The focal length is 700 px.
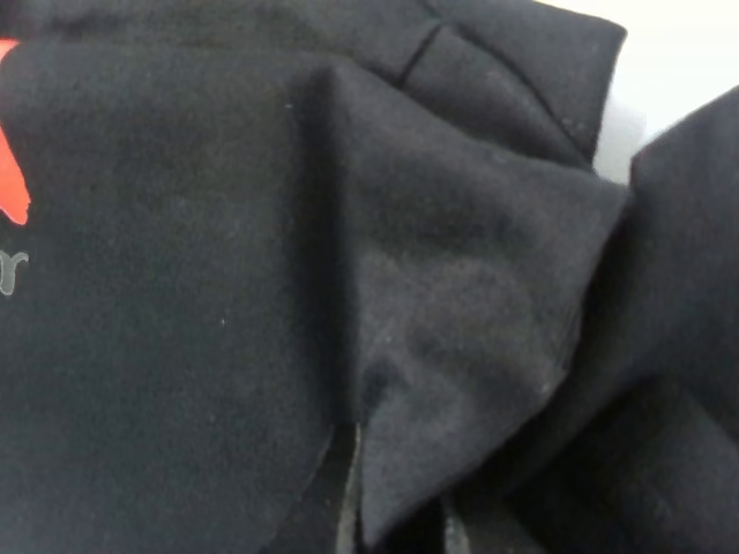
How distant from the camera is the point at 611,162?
0.10m

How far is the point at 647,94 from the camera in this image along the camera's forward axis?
9.9cm

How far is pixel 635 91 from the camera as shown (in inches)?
3.92

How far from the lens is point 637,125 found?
100 mm

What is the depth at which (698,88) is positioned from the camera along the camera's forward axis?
0.10 metres

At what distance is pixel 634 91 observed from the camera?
100 mm

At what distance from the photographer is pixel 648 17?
0.10m
